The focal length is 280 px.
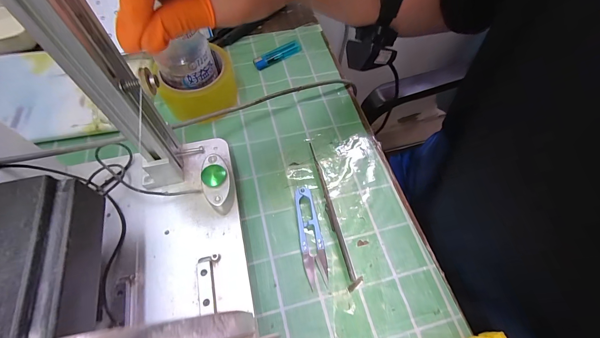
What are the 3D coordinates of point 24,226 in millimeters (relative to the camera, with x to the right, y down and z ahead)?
(-167, 35, 168)

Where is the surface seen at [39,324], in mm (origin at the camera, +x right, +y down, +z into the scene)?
(-143, 85, 152)

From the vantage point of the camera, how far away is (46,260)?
0.166 m

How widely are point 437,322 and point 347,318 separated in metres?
0.085

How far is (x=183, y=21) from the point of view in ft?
0.606

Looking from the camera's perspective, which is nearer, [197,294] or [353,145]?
[197,294]

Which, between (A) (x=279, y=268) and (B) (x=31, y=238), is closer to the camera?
(B) (x=31, y=238)

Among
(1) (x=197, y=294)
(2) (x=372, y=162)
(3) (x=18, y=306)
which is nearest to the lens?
(3) (x=18, y=306)

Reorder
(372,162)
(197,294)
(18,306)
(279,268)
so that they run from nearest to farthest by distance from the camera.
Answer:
(18,306) < (197,294) < (279,268) < (372,162)

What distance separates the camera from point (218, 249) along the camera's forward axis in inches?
10.47

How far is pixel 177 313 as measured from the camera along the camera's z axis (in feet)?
0.780

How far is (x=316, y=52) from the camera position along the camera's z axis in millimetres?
434

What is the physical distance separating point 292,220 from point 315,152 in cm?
9.2

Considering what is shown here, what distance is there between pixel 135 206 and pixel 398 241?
277 mm

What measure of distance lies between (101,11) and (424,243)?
509 millimetres

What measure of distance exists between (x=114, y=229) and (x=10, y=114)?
239mm

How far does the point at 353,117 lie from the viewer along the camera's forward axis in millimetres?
374

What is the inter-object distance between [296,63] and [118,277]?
0.351 metres

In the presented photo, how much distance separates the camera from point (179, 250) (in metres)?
0.265

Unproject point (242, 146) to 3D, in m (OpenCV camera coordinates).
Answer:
(-0.071, -0.028, 0.345)

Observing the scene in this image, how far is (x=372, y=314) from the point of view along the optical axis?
0.858 ft

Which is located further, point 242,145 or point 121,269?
point 242,145

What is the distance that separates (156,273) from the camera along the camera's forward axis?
253 millimetres
